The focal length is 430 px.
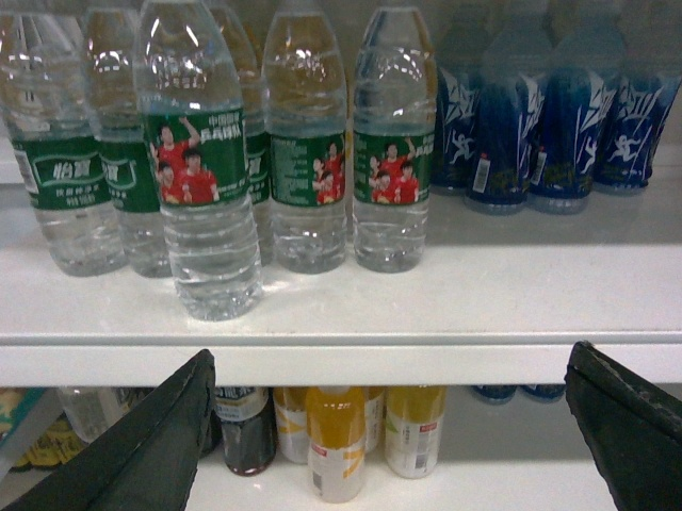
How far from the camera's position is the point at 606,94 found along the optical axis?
41.7 cm

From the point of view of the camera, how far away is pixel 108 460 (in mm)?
66

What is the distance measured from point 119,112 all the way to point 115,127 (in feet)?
0.036

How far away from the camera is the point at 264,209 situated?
345 millimetres

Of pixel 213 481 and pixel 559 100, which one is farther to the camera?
pixel 213 481

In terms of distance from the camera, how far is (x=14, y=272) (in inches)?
14.49

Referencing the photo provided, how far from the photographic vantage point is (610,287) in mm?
348

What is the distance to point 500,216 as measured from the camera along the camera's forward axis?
1.552 ft

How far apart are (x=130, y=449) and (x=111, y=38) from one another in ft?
1.004

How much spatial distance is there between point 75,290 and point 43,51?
17.5 centimetres

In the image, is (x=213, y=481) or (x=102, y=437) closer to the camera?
(x=102, y=437)

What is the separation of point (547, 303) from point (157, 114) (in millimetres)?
298

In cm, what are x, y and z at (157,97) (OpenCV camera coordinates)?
(-10.4, -9.4, 23.0)

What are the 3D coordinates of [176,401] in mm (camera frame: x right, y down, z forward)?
(-33, 25, 80)

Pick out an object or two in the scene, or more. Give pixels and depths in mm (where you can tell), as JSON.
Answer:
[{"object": "white shelf", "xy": [425, 309], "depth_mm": 320}, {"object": "dark cola bottle", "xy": [246, 431], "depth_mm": 481}, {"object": "water bottle", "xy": [200, 182]}]

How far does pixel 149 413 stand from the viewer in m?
0.076

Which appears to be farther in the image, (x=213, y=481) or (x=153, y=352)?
(x=213, y=481)

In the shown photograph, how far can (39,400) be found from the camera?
1.769 feet
